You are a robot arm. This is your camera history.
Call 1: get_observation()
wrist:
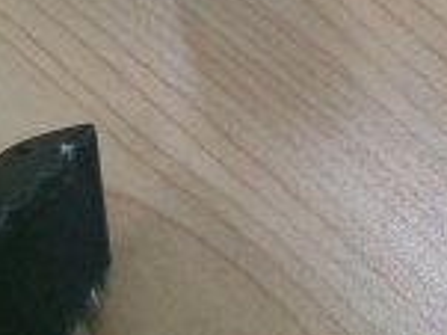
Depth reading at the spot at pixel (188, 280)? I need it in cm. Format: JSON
{"value_cm": 10.3}
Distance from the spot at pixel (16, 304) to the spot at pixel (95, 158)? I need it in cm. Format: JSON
{"value_cm": 2.3}
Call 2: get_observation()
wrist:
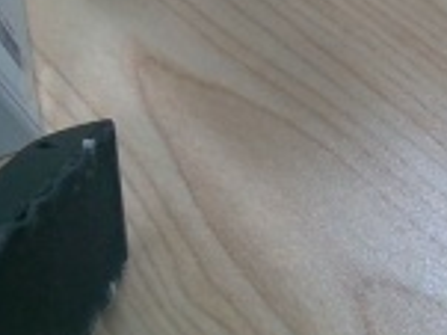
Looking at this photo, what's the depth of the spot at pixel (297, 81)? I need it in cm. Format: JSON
{"value_cm": 11.6}
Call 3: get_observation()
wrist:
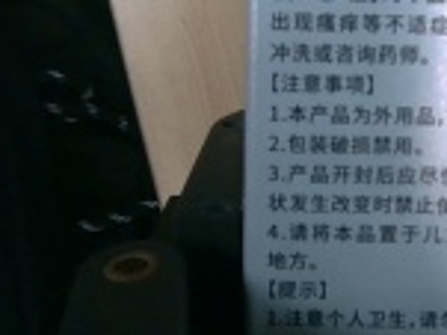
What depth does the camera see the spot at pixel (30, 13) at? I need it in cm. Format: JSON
{"value_cm": 27.5}
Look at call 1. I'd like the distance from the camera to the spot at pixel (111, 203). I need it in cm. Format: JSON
{"value_cm": 11.0}
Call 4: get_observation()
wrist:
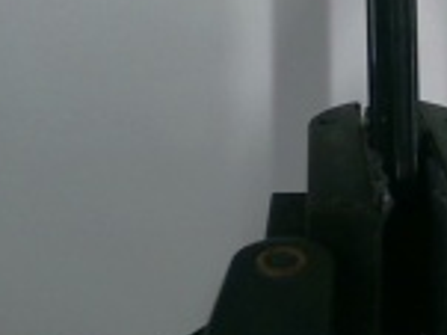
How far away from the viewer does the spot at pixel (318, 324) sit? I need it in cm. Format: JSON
{"value_cm": 6.4}
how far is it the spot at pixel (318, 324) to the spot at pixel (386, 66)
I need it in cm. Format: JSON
{"value_cm": 4.2}
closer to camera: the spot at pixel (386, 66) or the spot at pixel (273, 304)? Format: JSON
{"value": "spot at pixel (273, 304)"}
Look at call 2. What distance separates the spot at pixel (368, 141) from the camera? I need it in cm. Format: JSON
{"value_cm": 10.9}
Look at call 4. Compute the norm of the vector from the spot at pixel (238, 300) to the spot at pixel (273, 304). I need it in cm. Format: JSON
{"value_cm": 0.4}
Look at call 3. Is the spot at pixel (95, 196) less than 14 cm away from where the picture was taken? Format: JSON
{"value": false}
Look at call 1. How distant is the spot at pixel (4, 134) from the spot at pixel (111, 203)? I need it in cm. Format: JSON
{"value_cm": 2.4}
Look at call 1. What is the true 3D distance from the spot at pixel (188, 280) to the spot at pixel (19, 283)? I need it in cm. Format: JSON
{"value_cm": 3.5}
